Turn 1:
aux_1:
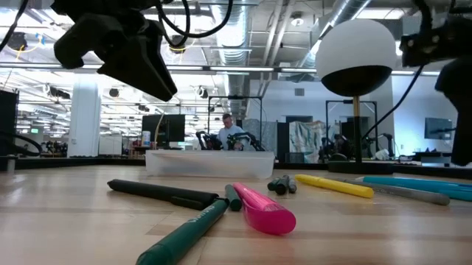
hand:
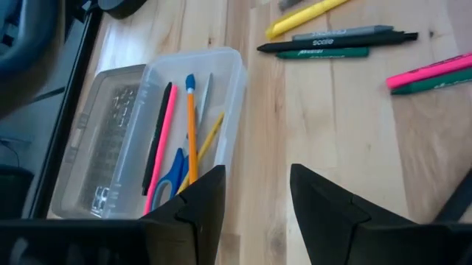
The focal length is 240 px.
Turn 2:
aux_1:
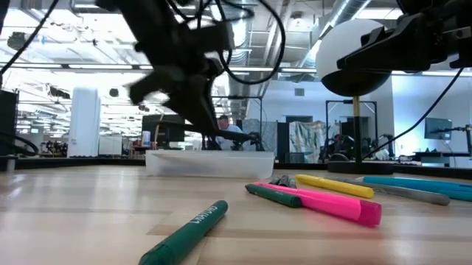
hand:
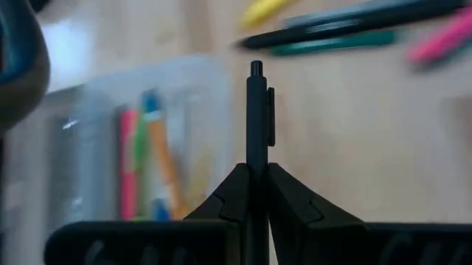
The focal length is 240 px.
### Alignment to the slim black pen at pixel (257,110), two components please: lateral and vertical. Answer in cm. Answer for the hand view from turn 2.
left by 0.1cm / up by 3.0cm

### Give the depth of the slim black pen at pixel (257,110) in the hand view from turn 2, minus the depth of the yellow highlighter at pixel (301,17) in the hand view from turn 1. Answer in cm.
-14.1cm

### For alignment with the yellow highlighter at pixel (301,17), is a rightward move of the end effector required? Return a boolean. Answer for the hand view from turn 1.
true

